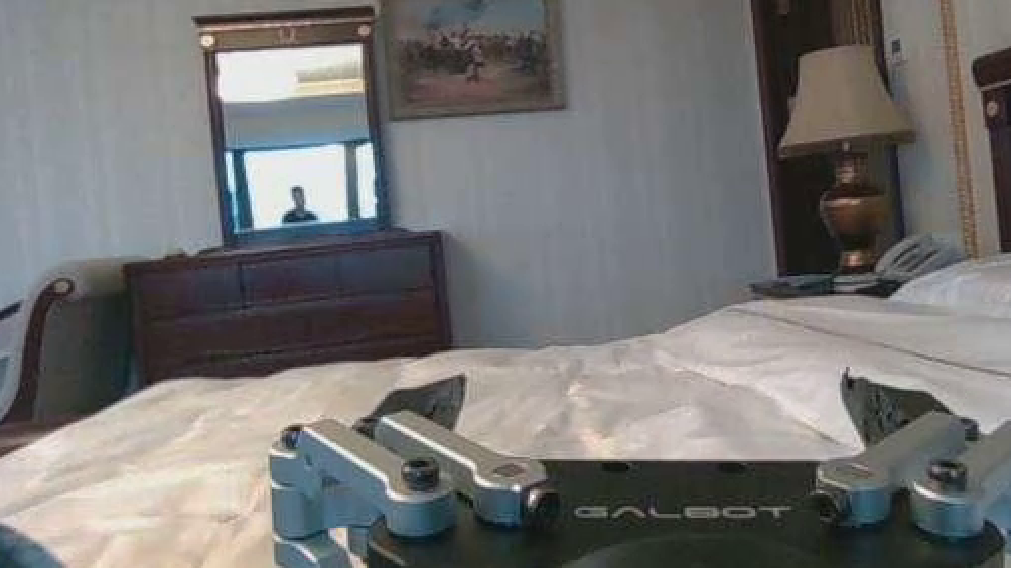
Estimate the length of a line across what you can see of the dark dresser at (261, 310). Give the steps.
Actual size ≈ 114.0 cm
Edges: (132, 324), (446, 291)
Size in pixels = √((446 − 132)² + (324 − 291)²) = 316 px
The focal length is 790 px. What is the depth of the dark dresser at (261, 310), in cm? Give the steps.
Depth = focal length × actual size ÷ size in pixels = 790 × 114.0 ÷ 316 = 285.0 cm
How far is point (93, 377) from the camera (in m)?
2.868
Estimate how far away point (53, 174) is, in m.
3.246
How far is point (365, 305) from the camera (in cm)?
301.7
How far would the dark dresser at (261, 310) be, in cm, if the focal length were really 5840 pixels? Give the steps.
Depth = focal length × actual size ÷ size in pixels = 5840 × 114.0 ÷ 316 = 2106.8 cm
